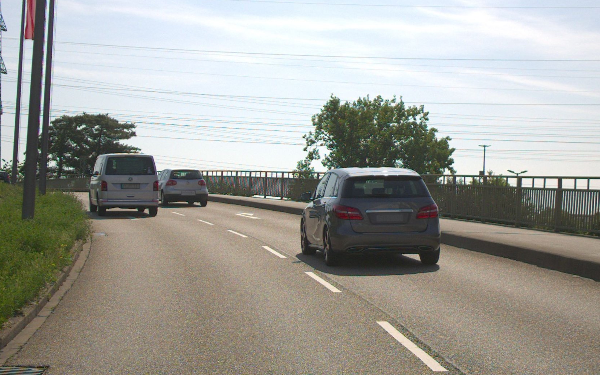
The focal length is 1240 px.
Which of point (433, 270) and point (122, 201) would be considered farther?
point (122, 201)

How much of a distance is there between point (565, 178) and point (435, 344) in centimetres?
1704

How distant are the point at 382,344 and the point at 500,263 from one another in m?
9.33

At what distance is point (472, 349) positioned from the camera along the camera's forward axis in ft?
35.2

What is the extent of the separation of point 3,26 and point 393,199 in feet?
177

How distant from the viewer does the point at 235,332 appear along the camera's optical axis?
11877 mm

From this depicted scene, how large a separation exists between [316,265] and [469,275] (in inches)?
117

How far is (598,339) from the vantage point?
11.3m

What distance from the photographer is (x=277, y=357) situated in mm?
10341

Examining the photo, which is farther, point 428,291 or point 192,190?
point 192,190

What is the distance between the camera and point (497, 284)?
54.4ft

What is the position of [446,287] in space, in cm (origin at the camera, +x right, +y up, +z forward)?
(191, -130, 1614)

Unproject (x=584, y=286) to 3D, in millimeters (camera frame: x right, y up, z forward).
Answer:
(3728, -1288, 16277)

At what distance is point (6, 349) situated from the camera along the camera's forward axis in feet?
34.5

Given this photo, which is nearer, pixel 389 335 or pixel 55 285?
pixel 389 335

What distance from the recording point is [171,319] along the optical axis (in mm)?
13075

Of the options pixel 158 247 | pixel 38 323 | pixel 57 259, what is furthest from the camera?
pixel 158 247

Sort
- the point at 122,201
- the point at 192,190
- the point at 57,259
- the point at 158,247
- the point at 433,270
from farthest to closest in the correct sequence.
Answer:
the point at 192,190
the point at 122,201
the point at 158,247
the point at 433,270
the point at 57,259

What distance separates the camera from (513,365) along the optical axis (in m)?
9.86

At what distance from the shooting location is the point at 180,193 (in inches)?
1834

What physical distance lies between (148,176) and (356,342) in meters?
26.9

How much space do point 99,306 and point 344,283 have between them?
392 centimetres

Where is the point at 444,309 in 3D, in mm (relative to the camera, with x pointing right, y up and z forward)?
(1597, -1338, 13732)
